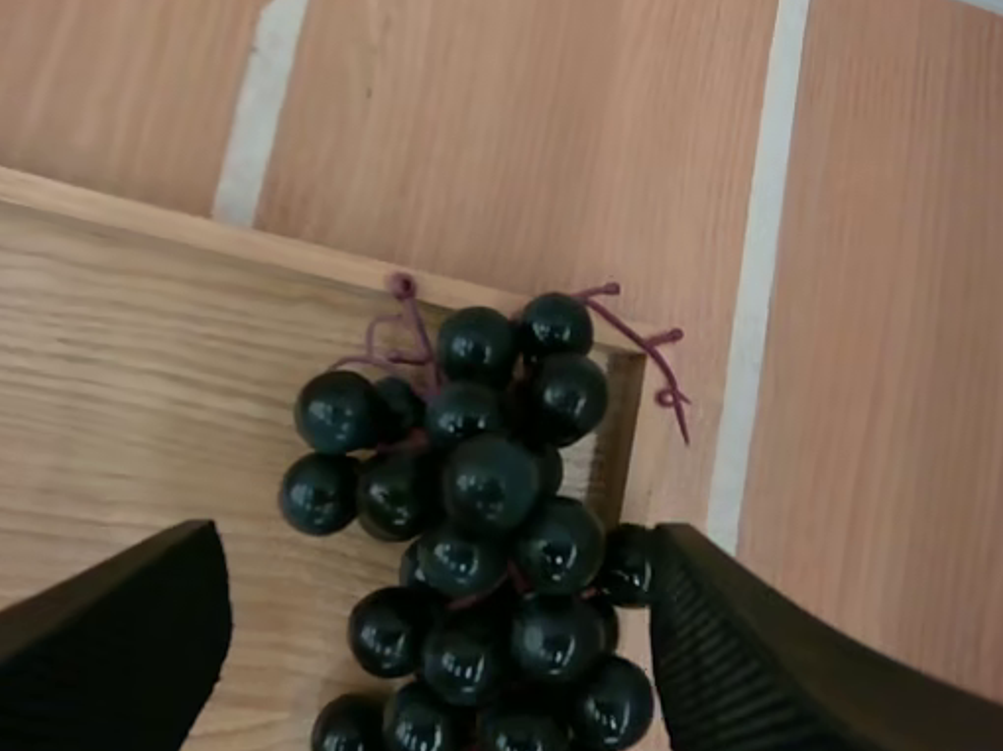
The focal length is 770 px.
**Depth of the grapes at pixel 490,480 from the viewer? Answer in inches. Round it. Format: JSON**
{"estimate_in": 6}

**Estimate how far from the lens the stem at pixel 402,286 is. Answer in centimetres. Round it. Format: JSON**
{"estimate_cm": 20}

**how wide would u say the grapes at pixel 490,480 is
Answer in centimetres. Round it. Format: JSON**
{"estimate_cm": 2}

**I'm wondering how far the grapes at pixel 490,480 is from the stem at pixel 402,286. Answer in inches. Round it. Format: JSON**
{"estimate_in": 3}

